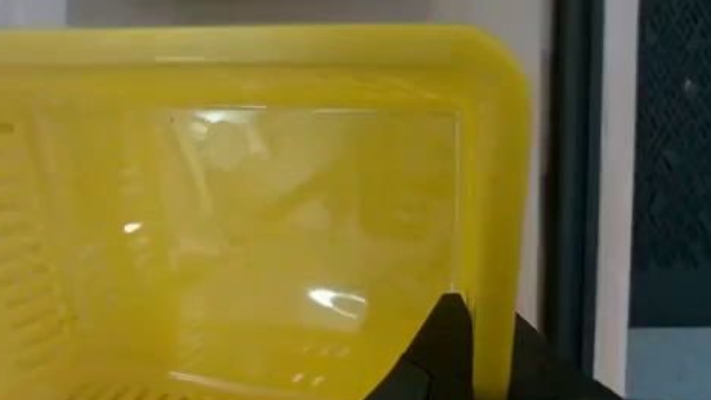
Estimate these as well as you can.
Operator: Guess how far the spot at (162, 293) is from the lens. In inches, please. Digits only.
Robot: 8.7
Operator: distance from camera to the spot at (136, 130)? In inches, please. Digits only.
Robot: 8.5
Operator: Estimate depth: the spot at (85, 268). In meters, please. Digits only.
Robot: 0.212
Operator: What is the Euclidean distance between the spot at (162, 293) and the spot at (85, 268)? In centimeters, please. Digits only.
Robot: 3.1
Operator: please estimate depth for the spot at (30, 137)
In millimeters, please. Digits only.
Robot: 195
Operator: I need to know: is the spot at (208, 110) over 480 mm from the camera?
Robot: No
